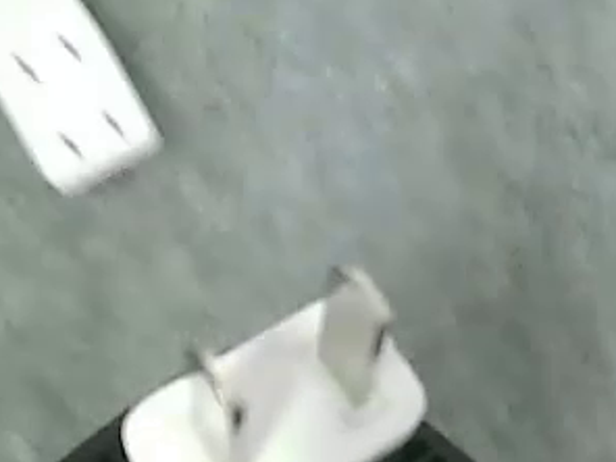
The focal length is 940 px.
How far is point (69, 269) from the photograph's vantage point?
0.271 metres

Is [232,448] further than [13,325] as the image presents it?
No

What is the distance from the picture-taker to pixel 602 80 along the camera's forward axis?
33.7 centimetres

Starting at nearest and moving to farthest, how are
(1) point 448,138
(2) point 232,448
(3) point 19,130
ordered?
(2) point 232,448, (3) point 19,130, (1) point 448,138

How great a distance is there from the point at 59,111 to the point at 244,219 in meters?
0.064

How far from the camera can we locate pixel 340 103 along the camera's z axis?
30.0 centimetres

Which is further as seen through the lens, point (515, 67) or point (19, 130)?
point (515, 67)

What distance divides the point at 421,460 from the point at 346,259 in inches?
7.61

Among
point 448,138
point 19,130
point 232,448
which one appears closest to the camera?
point 232,448

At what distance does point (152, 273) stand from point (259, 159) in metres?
0.048

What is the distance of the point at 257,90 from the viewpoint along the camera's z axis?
0.289 m

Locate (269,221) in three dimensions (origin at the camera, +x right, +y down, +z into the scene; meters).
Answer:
(-0.012, -0.003, 0.293)

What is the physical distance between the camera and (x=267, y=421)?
0.376ft

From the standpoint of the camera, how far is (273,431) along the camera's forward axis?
0.375ft

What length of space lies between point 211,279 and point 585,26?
0.161m

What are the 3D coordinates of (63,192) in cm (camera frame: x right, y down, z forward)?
(-6.9, -1.1, 26.9)

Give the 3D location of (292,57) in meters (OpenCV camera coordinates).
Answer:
(-0.005, -0.054, 0.293)

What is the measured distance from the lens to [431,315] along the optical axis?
31.8cm

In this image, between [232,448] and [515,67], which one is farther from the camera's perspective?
[515,67]

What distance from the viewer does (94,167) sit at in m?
0.271

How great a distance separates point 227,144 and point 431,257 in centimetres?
8.0

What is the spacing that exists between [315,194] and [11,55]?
0.099 metres

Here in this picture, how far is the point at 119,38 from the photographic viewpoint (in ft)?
0.894
